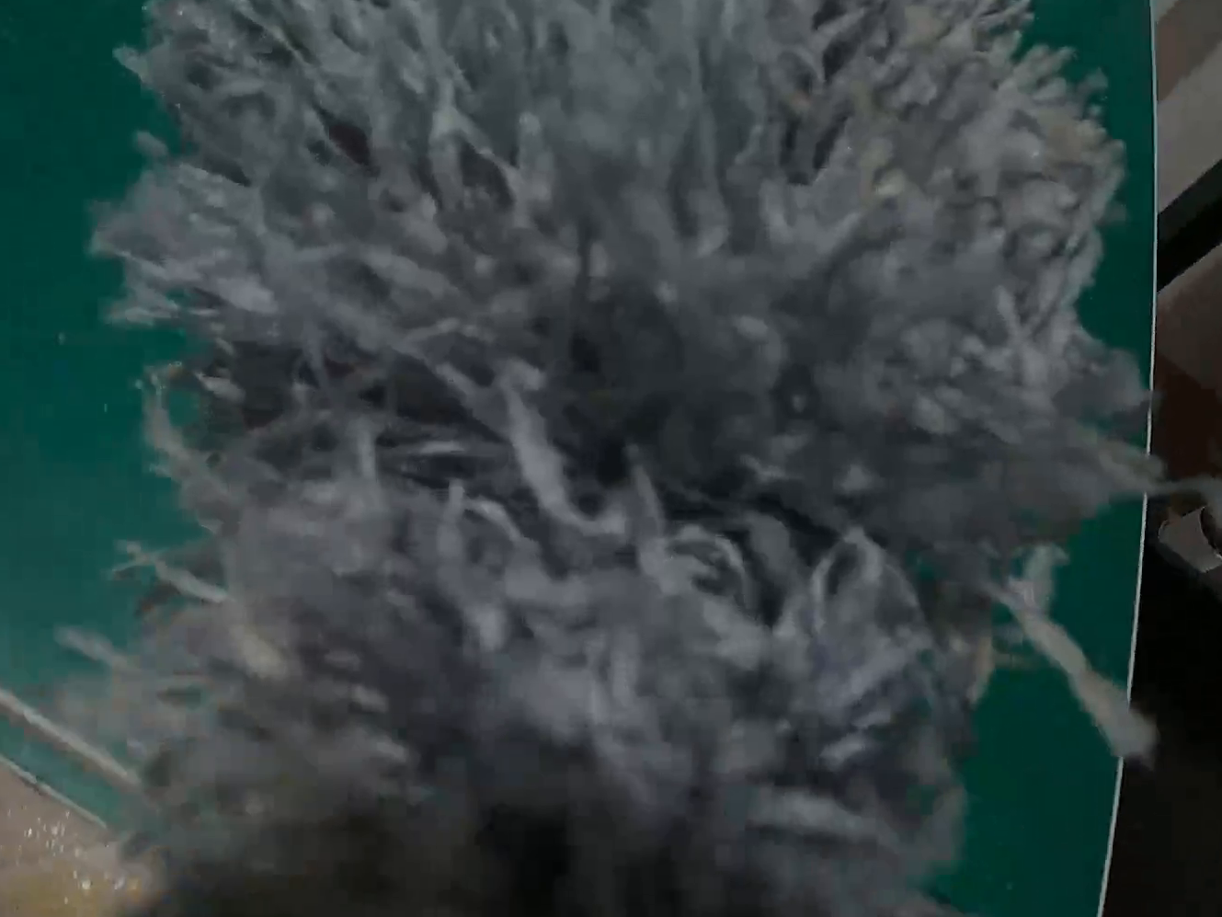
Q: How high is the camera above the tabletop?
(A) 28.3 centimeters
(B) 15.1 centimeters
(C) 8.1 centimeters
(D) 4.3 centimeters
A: B
